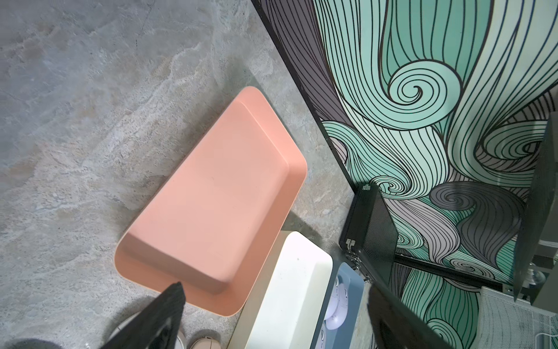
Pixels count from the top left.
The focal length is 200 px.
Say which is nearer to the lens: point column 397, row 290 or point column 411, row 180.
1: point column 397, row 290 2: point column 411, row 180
2
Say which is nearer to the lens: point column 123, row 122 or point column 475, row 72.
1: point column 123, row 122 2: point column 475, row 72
1
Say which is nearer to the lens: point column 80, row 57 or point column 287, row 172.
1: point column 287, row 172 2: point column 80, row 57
2
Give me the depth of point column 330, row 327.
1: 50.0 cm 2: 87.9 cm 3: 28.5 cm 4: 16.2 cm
1
